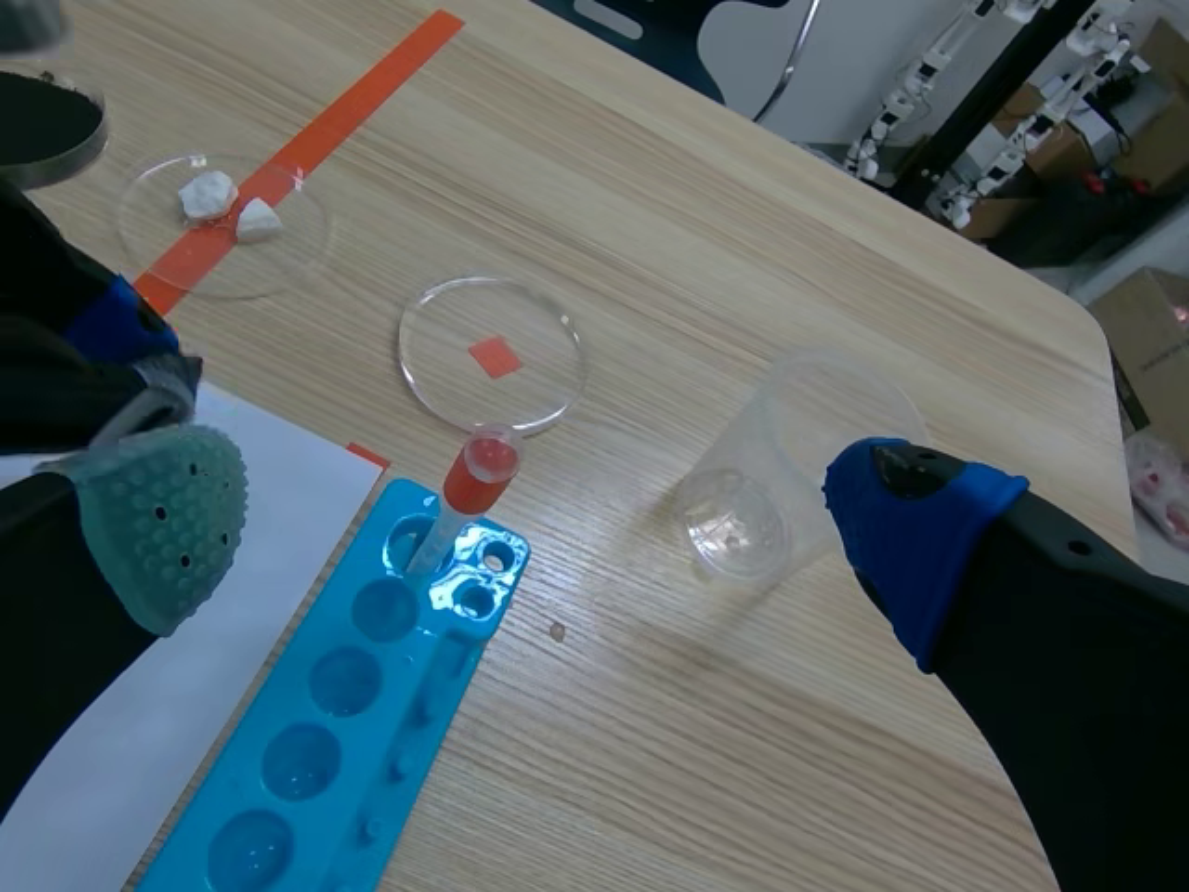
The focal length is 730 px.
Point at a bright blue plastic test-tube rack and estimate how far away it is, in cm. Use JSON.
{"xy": [344, 734], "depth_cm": 19.1}
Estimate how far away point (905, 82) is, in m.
1.627
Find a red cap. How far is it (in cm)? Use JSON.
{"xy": [480, 478], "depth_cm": 14.9}
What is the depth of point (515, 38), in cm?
49.0
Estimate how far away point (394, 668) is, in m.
0.204
